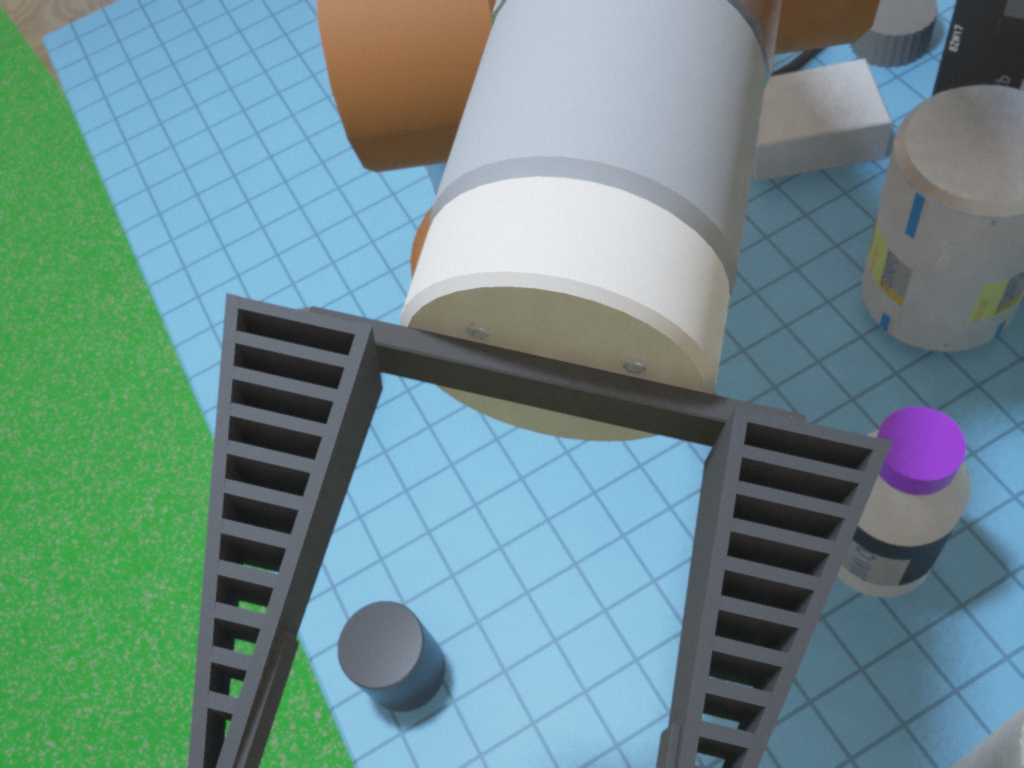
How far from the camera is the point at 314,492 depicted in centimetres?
19.4

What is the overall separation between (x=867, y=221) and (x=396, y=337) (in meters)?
0.394

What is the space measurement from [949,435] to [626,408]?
0.194m

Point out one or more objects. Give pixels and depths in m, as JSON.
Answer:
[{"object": "cylinder", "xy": [391, 656], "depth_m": 0.411}, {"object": "can", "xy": [951, 222], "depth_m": 0.408}]

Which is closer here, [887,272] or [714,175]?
[714,175]

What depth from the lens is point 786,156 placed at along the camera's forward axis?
0.545 metres

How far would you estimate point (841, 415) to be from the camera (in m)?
0.479

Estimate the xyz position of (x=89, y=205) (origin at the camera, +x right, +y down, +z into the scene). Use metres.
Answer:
(-0.816, -0.345, 1.907)

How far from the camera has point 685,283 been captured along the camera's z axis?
201 millimetres

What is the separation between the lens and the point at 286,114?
0.655 m

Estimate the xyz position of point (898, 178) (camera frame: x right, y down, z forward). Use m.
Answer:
(0.165, -0.088, 0.421)

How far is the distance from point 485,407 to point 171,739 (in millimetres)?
1282

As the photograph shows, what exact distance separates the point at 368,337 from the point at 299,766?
4.034ft

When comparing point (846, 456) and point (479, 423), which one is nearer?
point (846, 456)

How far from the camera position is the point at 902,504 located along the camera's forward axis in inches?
14.38

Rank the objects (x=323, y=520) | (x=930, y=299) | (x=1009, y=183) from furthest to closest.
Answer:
(x=930, y=299) → (x=1009, y=183) → (x=323, y=520)

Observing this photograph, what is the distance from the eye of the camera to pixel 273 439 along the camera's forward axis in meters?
0.206

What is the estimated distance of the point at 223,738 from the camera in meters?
0.190
